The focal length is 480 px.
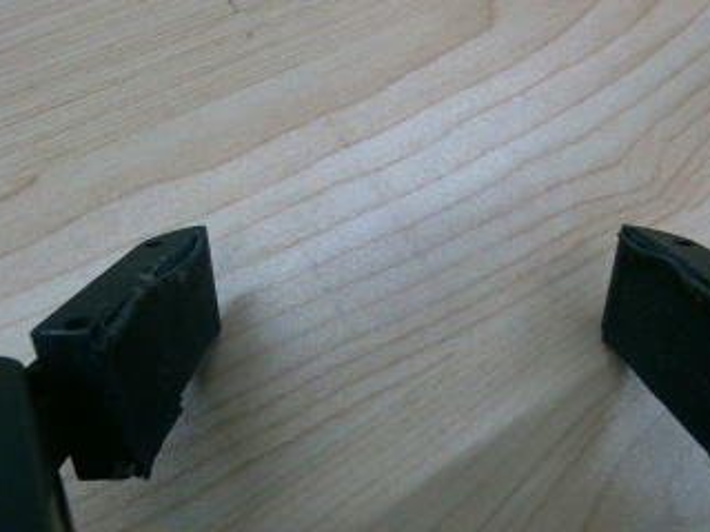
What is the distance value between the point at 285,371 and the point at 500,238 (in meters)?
0.06

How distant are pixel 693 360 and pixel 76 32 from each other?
168 millimetres

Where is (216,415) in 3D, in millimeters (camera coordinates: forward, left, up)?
(94, 27, -29)

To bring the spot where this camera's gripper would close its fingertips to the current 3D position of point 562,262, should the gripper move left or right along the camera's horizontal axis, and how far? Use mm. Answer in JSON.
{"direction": "right", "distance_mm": 36}

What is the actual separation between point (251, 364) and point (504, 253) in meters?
0.06

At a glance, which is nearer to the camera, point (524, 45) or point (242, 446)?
point (242, 446)

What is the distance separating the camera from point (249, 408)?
9.5 centimetres

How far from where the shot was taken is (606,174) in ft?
0.38

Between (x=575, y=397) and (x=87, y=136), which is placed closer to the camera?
(x=575, y=397)

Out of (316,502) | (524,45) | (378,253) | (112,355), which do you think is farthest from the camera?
(524,45)

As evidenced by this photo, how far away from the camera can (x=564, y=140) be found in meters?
0.12

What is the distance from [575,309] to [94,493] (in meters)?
0.10

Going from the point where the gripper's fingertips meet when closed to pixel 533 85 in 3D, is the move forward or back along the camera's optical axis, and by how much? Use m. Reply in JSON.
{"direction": "forward", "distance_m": 0.019}

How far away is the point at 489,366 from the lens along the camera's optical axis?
9.6 cm

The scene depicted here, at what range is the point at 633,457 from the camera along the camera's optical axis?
0.09m

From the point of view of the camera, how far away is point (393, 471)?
0.09 meters

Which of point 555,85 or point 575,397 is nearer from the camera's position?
point 575,397

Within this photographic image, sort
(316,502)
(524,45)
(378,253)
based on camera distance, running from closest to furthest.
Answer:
(316,502)
(378,253)
(524,45)

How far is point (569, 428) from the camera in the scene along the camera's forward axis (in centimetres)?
9.1

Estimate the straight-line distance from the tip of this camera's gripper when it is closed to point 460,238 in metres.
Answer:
0.01

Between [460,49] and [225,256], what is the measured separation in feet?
0.28

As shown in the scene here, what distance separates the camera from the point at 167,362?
75 millimetres

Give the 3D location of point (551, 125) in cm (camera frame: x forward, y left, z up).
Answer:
(12.1, -5.1, 3.6)

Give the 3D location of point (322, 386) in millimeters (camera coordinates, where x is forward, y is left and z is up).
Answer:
(96, 6, -24)

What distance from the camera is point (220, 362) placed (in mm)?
99

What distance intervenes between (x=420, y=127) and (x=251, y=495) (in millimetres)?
91

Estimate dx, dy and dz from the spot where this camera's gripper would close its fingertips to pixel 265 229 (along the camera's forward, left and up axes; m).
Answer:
(0.004, 0.031, 0.004)
